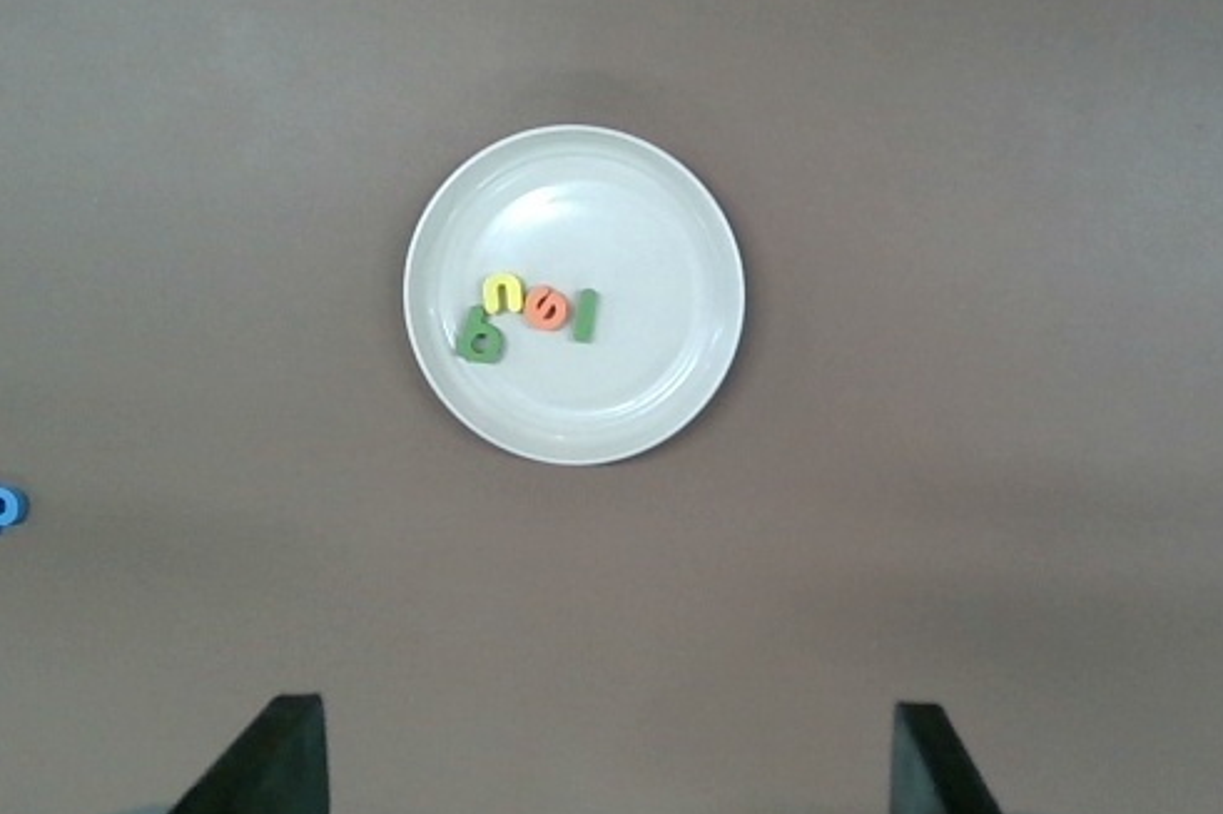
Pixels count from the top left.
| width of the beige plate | 200 millimetres. |
